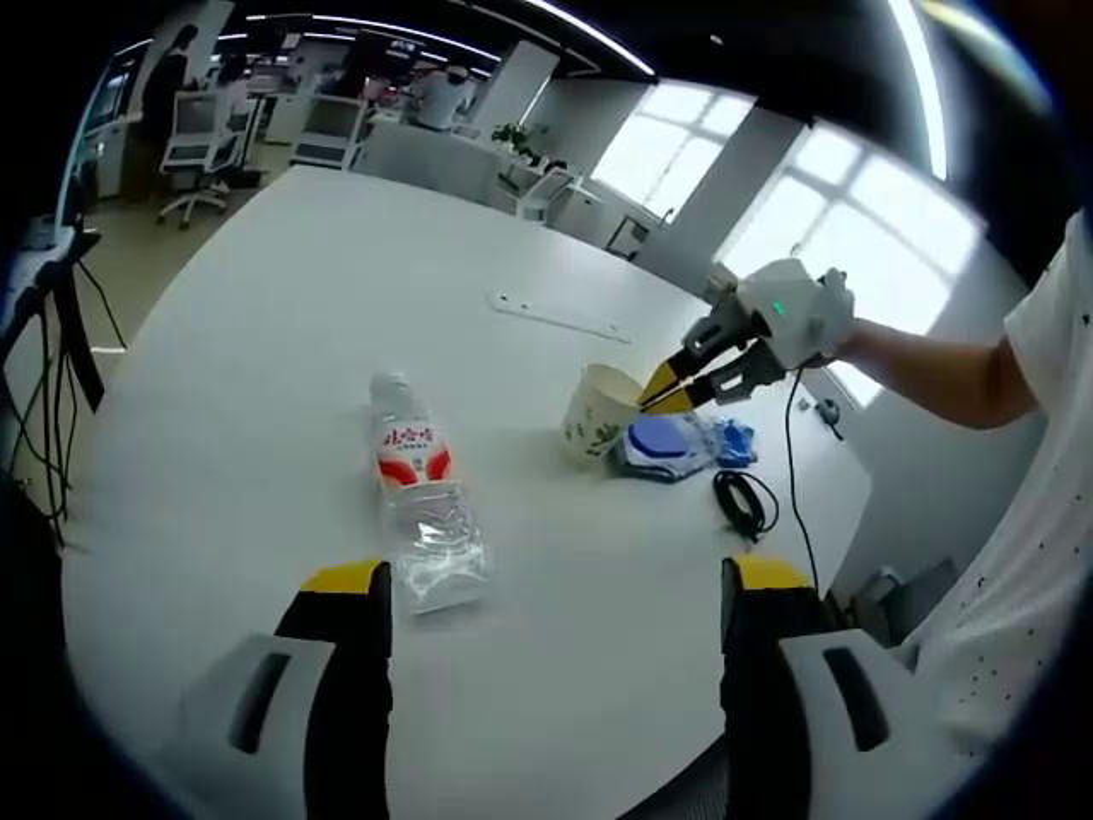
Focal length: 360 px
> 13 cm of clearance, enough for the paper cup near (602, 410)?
yes
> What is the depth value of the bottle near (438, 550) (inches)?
That's 7 in.
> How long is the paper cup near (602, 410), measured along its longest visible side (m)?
Best guess, 0.10 m.
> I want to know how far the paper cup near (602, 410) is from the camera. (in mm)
Roughly 312 mm.
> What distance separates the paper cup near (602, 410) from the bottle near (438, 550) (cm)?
Roughly 18 cm in a straight line.
